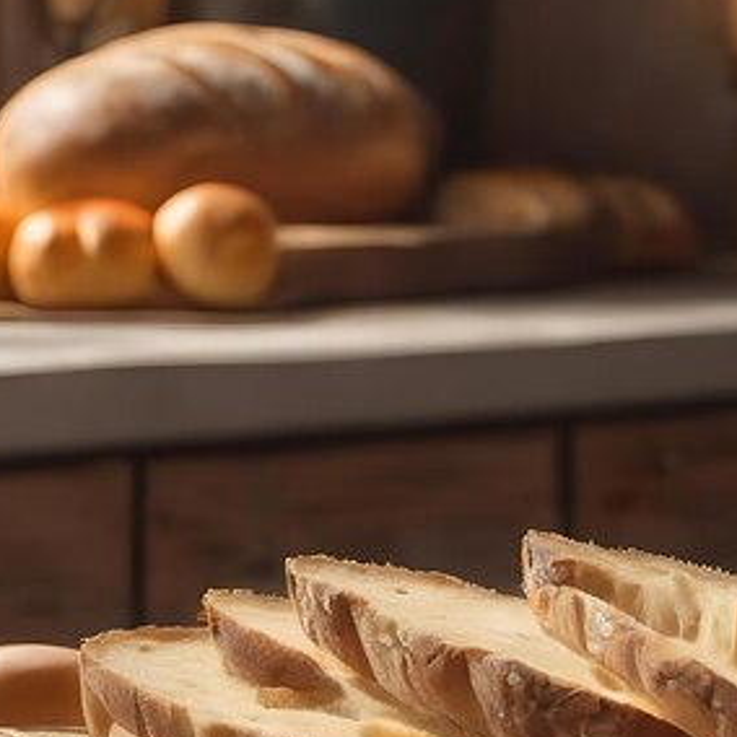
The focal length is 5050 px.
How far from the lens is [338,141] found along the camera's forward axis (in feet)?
16.8

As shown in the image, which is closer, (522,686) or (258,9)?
(522,686)

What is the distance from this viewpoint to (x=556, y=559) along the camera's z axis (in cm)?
217

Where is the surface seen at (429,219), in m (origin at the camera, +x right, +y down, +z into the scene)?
(0.07, -0.16, 5.46)

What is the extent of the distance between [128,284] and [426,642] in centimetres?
285

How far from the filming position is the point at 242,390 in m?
4.32

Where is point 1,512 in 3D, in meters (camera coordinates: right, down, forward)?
(-0.30, 0.12, 4.14)

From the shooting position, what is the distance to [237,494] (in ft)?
14.3

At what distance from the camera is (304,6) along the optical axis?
19.3ft

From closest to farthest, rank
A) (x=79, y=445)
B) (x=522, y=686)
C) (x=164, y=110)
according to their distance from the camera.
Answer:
(x=522, y=686), (x=79, y=445), (x=164, y=110)

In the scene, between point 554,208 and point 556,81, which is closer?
point 554,208

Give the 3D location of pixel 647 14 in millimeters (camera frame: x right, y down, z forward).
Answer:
(357, -453, 6449)

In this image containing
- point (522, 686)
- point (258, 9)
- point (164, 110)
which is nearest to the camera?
point (522, 686)

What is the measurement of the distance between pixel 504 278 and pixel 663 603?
10.1ft

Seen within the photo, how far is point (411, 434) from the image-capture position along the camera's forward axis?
14.9ft

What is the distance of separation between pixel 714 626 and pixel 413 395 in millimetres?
2396

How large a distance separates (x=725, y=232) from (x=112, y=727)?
14.2 ft

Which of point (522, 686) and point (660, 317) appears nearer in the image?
point (522, 686)

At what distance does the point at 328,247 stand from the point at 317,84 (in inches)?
9.8

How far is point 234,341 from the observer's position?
4478mm

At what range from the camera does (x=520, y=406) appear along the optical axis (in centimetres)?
460

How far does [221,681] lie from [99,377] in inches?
79.8

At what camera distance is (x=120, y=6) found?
18.5 feet
